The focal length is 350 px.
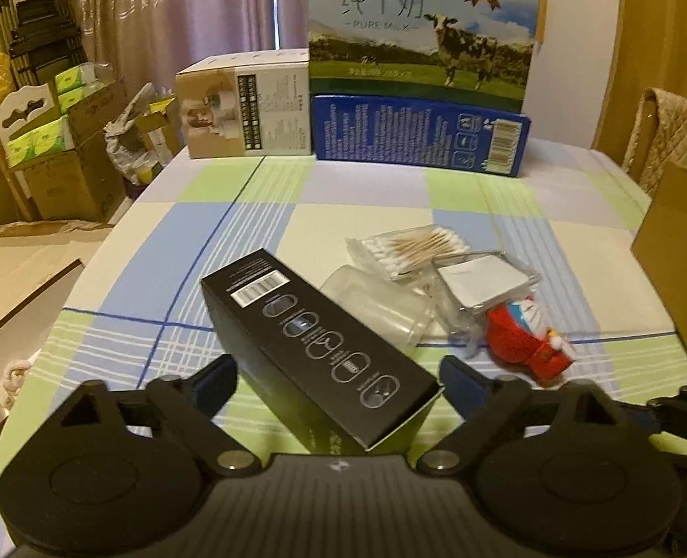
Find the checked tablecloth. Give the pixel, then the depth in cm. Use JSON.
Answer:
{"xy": [236, 239], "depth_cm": 32.7}

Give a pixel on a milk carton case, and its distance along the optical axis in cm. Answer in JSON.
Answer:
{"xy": [419, 94], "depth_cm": 37.4}

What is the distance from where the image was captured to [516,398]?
0.08m

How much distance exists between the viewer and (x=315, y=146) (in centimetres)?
43.3

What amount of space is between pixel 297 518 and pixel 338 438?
3.49 inches

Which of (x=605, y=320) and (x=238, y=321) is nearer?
(x=238, y=321)

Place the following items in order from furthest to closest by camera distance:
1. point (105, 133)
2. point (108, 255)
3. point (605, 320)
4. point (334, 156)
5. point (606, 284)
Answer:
point (105, 133)
point (334, 156)
point (108, 255)
point (606, 284)
point (605, 320)

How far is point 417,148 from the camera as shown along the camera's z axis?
42.1 cm

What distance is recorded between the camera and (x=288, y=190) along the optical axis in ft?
1.28

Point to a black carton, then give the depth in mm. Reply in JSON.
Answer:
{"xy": [320, 347], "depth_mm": 150}

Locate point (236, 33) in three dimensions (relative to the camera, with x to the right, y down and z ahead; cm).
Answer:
(-42.9, -99.1, 111.5)

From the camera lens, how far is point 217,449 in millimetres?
63

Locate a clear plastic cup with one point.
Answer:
[376, 305]

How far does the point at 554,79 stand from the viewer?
671 mm

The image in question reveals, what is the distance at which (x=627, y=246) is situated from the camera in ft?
1.08

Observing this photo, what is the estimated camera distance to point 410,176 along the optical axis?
419mm

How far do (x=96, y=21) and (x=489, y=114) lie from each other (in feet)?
5.90

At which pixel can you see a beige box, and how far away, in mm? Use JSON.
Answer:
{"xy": [245, 113], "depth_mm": 410}

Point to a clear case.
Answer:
[484, 282]

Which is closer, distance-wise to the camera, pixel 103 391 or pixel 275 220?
pixel 103 391

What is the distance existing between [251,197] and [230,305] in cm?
24.2

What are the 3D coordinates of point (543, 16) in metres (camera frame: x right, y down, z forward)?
(0.543, -0.704, 0.628)
